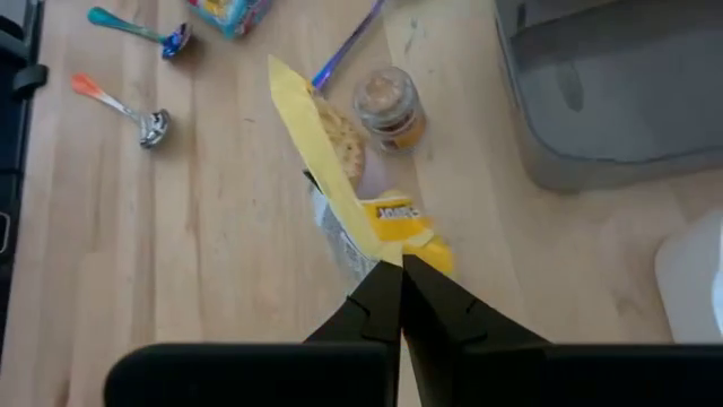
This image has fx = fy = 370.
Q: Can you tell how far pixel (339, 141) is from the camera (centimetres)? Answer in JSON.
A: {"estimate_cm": 13.2}
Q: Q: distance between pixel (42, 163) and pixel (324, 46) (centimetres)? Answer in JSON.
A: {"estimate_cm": 34.0}
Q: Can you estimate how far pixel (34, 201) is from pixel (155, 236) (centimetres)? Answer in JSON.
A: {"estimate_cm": 18.0}
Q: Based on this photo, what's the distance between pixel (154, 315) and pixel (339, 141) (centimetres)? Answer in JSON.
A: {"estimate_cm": 26.1}
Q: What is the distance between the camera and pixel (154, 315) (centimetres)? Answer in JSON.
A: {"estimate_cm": 30.0}
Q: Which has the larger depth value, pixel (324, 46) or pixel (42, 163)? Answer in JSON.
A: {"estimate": "pixel (42, 163)"}
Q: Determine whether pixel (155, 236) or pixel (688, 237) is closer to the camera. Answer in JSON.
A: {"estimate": "pixel (688, 237)"}
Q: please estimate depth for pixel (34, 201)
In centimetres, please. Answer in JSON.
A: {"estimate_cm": 38.2}
